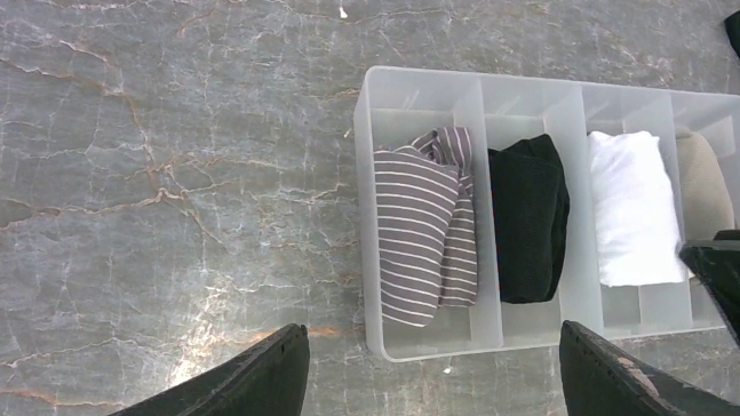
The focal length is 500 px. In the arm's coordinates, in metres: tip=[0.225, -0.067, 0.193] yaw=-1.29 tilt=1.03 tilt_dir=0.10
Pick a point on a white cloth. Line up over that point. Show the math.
White cloth: at (638, 231)
Spot straight below the gripper: (352, 335)
Gap right in the picture ≈ 0.175 m
Gap up in the picture ≈ 0.066 m
Picture right, in the arm's axes = (cos(yaw), sin(yaw)) = (cos(-1.29), sin(-1.29)) = (0.277, -0.961)
Picture up, in the arm's axes = (-sin(yaw), cos(yaw)) = (0.961, 0.277)
Move = gap right · picture right + gap up · picture up = 0.175 · (0.277, -0.961) + 0.066 · (0.961, 0.277) = (0.112, -0.150) m
Goal = tip + move = (0.225, -0.067) + (0.112, -0.150) = (0.337, -0.217) m
Length of the move = √(0.112² + (-0.150)²) = 0.187 m
Lined up to begin with (within 0.02 m)? 0.187 ≥ 0.02, so no
